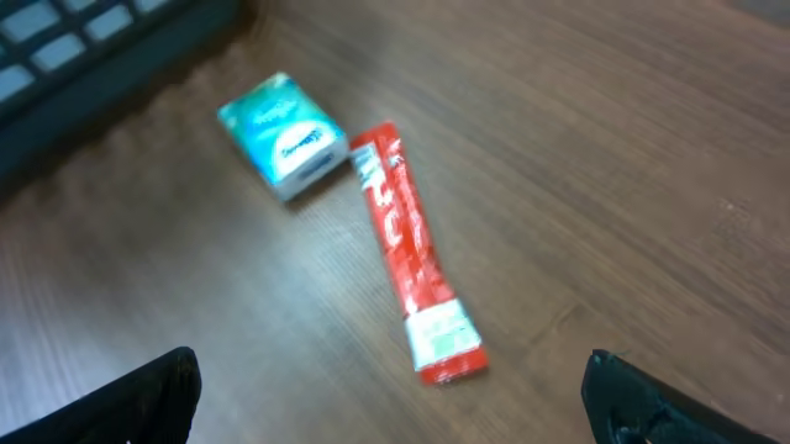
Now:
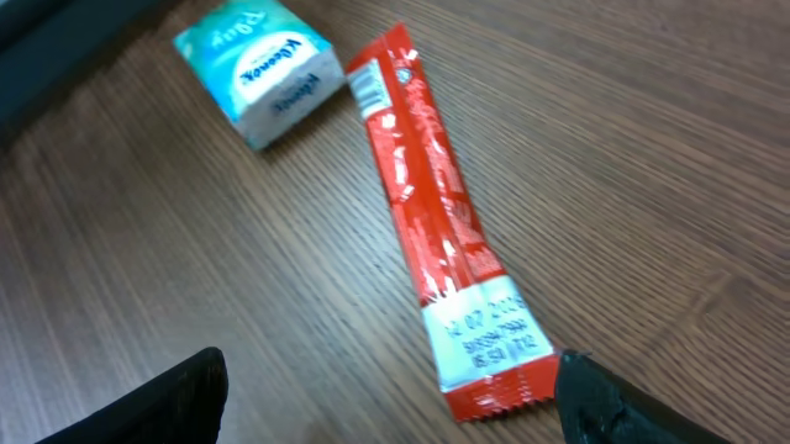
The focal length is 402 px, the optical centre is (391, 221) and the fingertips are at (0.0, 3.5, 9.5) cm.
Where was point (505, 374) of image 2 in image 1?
[454, 358]
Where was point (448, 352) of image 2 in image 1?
[421, 345]
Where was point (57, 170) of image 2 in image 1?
[104, 199]
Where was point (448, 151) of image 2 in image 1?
[423, 217]
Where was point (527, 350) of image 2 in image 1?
[467, 344]
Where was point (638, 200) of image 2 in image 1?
[531, 257]
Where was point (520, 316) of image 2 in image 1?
[463, 324]
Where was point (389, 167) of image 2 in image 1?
[383, 225]
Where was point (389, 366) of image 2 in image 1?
[381, 354]
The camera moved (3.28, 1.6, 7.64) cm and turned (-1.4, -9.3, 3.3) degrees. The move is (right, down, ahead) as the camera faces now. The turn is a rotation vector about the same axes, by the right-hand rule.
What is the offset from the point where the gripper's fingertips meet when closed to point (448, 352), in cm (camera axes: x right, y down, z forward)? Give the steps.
In image 1: (421, 345)
Lens distortion: small
With the camera's turn undone = (421, 345) rotated by (1.4, 9.3, -3.3) degrees = (495, 334)
Disparity in x = 495 - 448 = 47 px
Pixels from centre = 495 - 391 = 104 px
Depth = (focal length * move right - pixels from centre * move ahead) / disparity = (402 * 3.28 - 104 * 7.64) / 47 = (1318.56 - 794.56) / 47 = 524 / 47 = 11.1 cm
Right of the camera = (x - centre x) * depth / focal length = (448 - 391) * 11.1 / 402 = 1.6 cm
Down from the camera = (y - centre y) * depth / focal length = (352 - 221) * 11.1 / 402 = 3.6 cm
From the fingertips = (right, down, depth) - fingertips = (1.6, 3.6, 11.1) - (0.0, 3.5, 9.5) = (1.6, 0.1, 1.6) cm
Is that point where the fingertips would close? no
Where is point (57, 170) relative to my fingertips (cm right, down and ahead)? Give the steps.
In image 1: (104, 199)
Lens distortion: small
With the camera's turn undone = (104, 199) rotated by (1.4, 9.3, -3.3) degrees = (192, 205)
Disparity in x = 192 - 57 = 135 px
Pixels from centre = 192 - 391 = -199 px
Depth = (focal length * move right - pixels from centre * move ahead) / disparity = (402 * 3.28 - (-199) * 7.64) / 135 = (1318.56 - (-1520.36)) / 135 = 2838.92 / 135 = 21.0 cm
Right of the camera ≈ -17.7 cm
Down from the camera ≈ -2.7 cm
From the fingertips = (right, down, depth) - fingertips = (-17.7, -2.7, 21.0) - (0.0, 3.5, 9.5) = (-17.7, -6.2, 11.5) cm
Is that point where the fingertips would close? no
